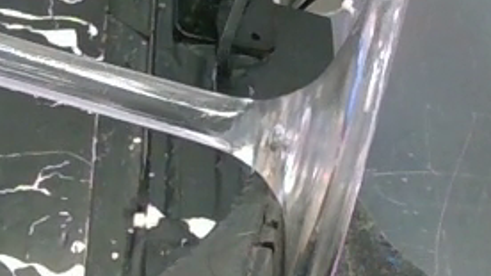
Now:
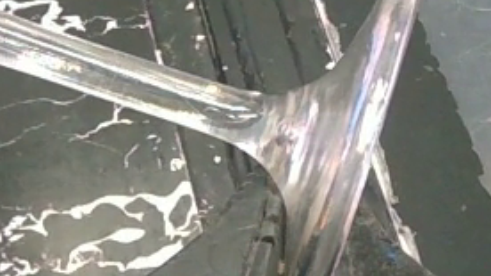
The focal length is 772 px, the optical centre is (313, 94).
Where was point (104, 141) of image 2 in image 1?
[18, 202]
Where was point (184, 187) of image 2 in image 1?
[77, 271]
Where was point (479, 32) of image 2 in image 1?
[383, 219]
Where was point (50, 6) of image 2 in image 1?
hidden
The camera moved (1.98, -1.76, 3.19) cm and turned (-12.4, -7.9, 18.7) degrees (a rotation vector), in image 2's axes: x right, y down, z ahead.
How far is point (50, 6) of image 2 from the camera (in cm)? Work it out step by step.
In image 1: hidden, so can't triangulate
Depth ≈ 42.2 cm
